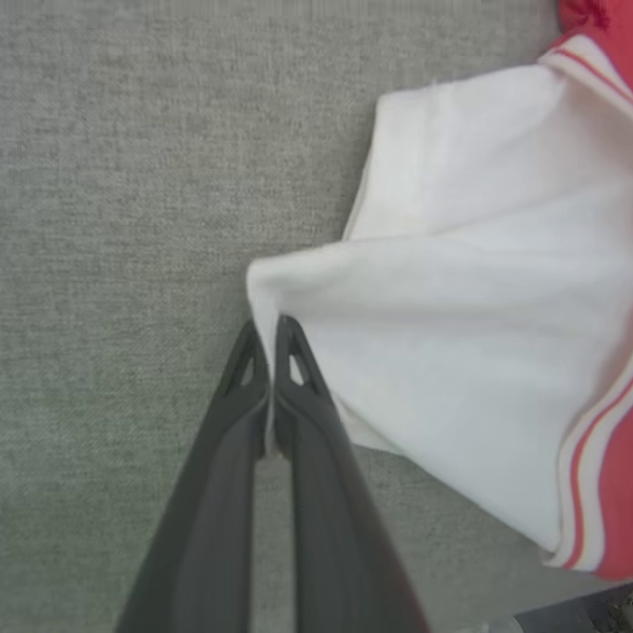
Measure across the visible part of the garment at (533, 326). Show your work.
Real size ≈ 14.1 cm
Opposite edges: (533, 65), (533, 539)
Apparent size = 539 − 65 = 474 px
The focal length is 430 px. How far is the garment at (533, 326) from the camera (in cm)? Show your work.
Depth = focal length × real size ÷ apparent size = 430 × 14.1 ÷ 474 = 12.8 cm
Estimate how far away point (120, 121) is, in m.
0.10
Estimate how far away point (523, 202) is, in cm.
11.8
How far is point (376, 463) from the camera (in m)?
0.12
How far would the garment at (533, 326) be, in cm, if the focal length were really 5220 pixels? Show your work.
Depth = focal length × real size ÷ apparent size = 5220 × 14.1 ÷ 474 = 155.3 cm
